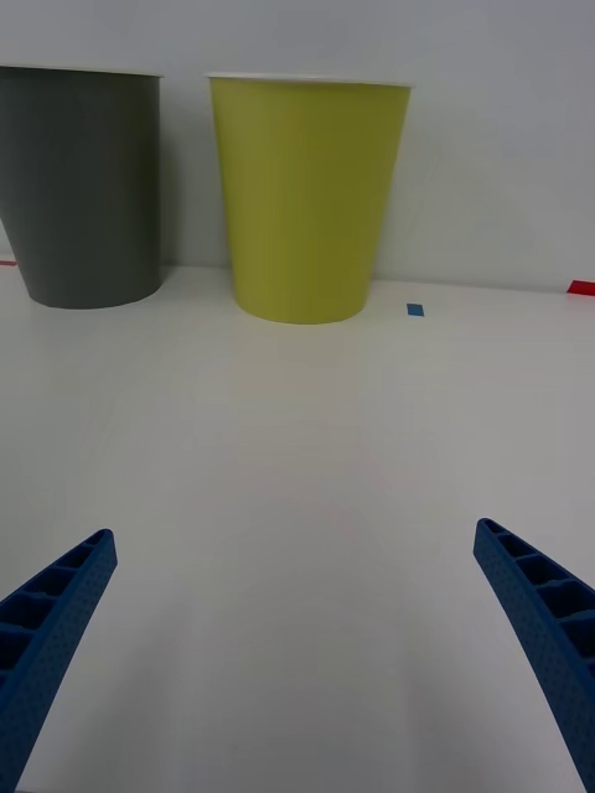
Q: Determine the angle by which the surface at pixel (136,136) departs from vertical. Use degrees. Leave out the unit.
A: 9
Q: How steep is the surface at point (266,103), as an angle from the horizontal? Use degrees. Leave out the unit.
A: 80
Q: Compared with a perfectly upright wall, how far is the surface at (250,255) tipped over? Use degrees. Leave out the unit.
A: 5
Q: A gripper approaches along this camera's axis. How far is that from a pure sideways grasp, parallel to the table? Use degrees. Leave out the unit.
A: 32
